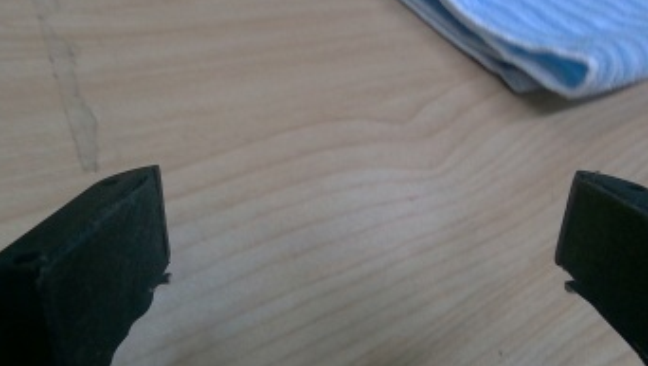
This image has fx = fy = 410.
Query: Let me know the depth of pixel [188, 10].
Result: 20 cm.
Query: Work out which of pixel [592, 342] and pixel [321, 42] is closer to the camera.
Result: Pixel [592, 342].
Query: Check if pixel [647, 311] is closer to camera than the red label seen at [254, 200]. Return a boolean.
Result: I can't see the red label here.
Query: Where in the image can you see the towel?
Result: [576, 16]
